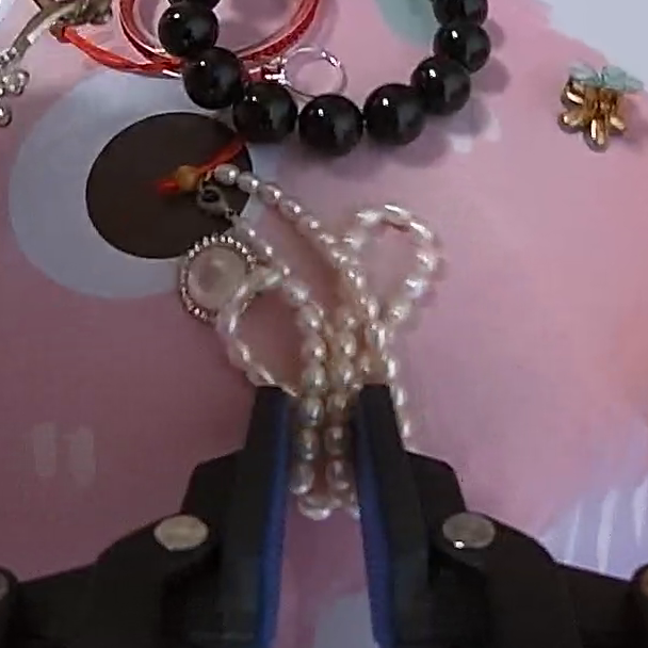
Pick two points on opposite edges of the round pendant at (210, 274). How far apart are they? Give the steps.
True size ≈ 1.9 cm
Opposite edges: (185, 307), (238, 239)
Size in the image = √((238 − 185)² + (307 − 239)²) = 86 px
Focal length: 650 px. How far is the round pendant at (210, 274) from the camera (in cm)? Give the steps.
Depth = focal length × true size ÷ size in the image = 650 × 1.9 ÷ 86 = 14.4 cm
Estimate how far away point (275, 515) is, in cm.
8.7
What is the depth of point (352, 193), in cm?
15.3
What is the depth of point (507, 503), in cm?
12.2
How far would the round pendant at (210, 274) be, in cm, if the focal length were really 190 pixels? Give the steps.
Depth = focal length × true size ÷ size in the image = 190 × 1.9 ÷ 86 = 4.2 cm
